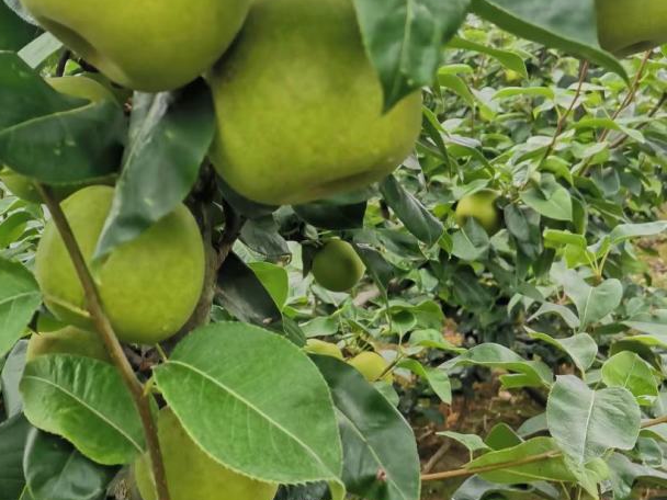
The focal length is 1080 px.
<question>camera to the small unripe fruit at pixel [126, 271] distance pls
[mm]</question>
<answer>437 millimetres.</answer>
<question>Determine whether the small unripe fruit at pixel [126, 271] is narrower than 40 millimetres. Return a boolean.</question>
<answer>False</answer>
